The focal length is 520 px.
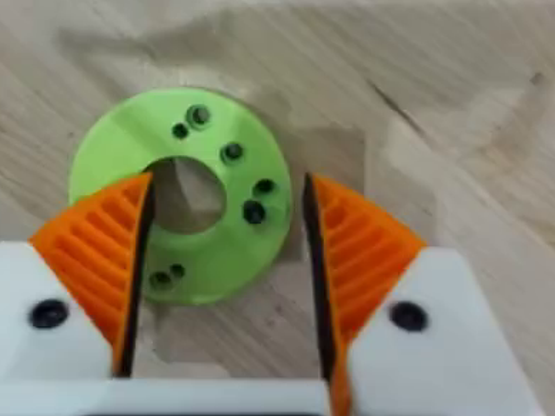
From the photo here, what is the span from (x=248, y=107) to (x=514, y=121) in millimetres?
112

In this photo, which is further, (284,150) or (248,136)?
(284,150)

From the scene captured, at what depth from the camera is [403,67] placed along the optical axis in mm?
223

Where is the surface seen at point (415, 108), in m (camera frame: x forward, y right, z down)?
(0.226, 0.058, -0.042)

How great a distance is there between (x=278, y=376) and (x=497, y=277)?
107 millimetres

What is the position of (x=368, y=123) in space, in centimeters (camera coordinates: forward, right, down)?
(22.6, 3.8, -3.6)

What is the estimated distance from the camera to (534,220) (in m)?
0.238

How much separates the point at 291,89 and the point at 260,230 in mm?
62

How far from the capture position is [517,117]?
0.754 ft

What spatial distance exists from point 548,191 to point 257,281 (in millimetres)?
131

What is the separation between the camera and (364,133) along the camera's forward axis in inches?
8.92

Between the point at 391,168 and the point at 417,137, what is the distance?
0.055ft

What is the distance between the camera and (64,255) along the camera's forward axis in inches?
6.51

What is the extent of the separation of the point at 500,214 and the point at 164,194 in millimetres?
145

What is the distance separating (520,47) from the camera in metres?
0.225

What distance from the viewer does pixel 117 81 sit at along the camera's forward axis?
215mm

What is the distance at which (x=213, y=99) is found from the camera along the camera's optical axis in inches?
7.95

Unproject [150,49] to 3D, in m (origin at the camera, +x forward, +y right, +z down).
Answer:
(0.214, -0.054, -0.067)

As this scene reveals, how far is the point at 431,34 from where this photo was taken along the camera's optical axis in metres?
0.221

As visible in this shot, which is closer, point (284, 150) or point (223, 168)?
point (223, 168)
